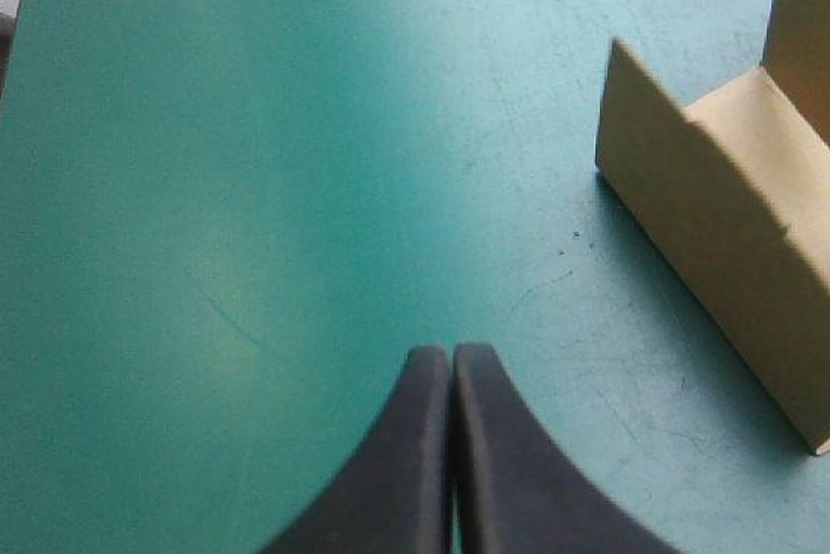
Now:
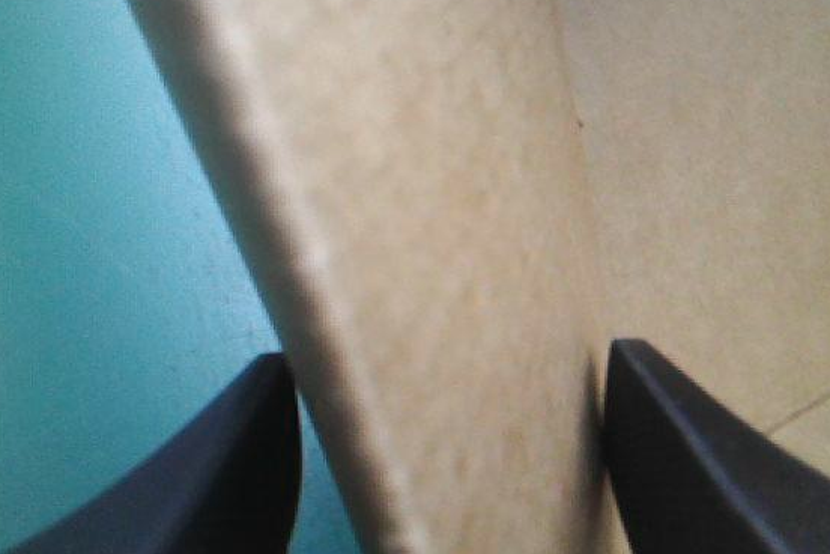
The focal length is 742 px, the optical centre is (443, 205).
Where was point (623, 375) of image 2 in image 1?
on the gripper
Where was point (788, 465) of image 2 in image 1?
on the gripper
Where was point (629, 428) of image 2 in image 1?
on the gripper
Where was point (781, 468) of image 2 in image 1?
on the gripper
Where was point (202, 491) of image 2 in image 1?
on the gripper
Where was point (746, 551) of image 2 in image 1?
on the gripper
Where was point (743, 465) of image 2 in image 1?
on the gripper
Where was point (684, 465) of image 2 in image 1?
on the gripper
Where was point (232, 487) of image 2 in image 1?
on the gripper
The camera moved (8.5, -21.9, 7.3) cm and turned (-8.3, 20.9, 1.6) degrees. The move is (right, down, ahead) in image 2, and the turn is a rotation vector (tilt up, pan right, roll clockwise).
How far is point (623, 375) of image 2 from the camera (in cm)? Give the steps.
Same point in image 1: it moves with the camera, so can't triangulate
Depth ≈ 10.6 cm
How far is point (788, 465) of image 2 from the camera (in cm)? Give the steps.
Same point in image 1: it moves with the camera, so can't triangulate
Depth ≈ 8.0 cm
